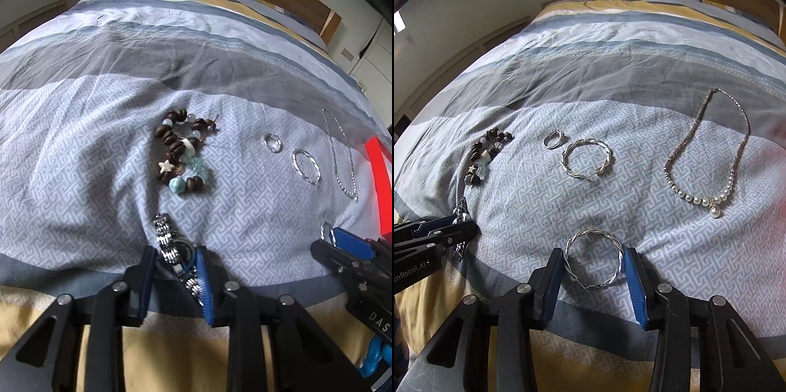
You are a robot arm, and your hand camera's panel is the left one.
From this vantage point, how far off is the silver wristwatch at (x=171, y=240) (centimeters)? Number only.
10.5
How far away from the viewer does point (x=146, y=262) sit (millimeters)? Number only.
90
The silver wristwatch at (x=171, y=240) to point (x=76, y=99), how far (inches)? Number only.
5.9
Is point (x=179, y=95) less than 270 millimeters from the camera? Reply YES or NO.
YES
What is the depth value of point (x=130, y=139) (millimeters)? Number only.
119
